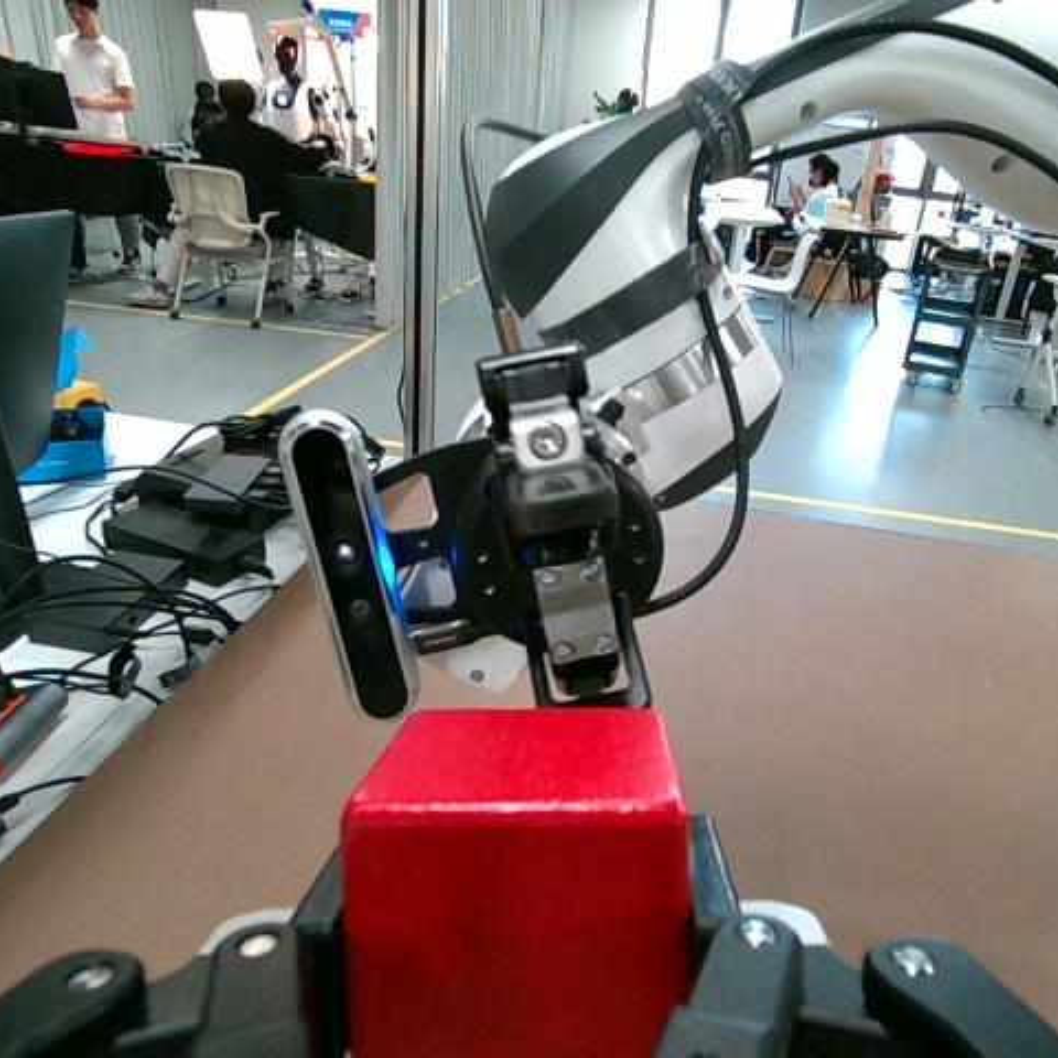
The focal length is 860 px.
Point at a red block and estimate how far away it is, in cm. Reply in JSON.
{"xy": [519, 893], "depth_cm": 11.7}
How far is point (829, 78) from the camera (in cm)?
39.1
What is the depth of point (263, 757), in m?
0.745
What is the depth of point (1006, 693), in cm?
95.2
